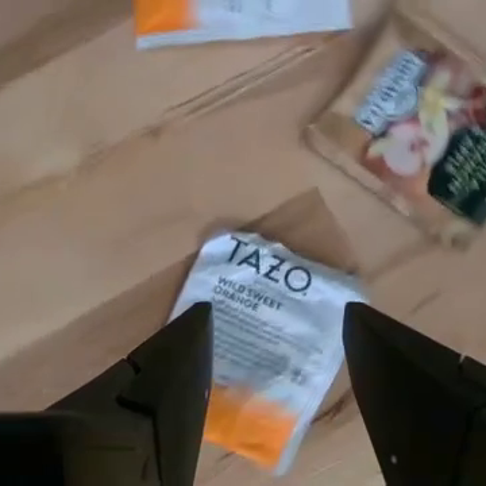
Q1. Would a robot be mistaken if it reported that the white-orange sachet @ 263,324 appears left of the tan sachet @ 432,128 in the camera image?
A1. No

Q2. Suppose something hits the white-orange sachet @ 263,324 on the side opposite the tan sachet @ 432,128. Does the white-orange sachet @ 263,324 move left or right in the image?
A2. Right

